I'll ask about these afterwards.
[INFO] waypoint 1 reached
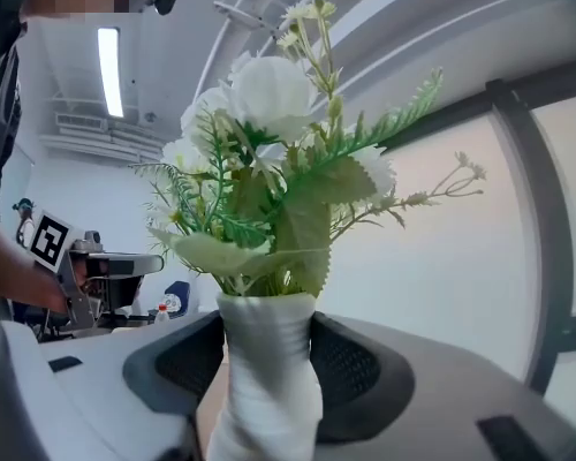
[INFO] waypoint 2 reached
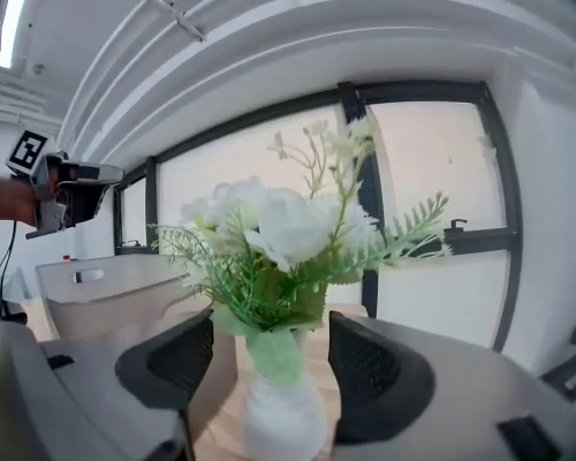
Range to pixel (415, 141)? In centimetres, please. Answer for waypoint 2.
Approx. 73.0 centimeters
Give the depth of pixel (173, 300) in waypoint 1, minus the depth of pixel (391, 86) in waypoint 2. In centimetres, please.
120.3 centimeters
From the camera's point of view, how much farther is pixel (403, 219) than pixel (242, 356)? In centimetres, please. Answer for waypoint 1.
Approx. 62.2 centimeters
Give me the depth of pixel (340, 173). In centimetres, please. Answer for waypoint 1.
Approx. 7.9 centimeters
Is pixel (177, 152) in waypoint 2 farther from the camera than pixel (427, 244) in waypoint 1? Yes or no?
Yes
